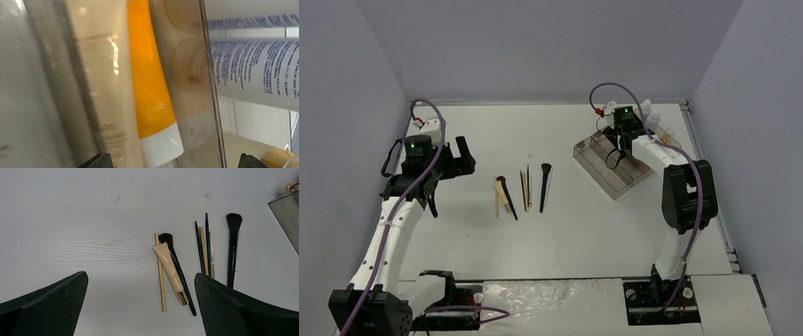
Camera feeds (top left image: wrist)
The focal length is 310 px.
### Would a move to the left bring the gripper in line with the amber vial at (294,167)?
nope

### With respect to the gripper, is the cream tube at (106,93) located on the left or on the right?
left

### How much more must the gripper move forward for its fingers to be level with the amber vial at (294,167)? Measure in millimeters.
28mm

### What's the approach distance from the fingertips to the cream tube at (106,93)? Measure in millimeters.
46mm

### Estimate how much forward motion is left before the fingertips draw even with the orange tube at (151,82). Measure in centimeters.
7.1cm

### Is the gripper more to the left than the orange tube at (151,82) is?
nope

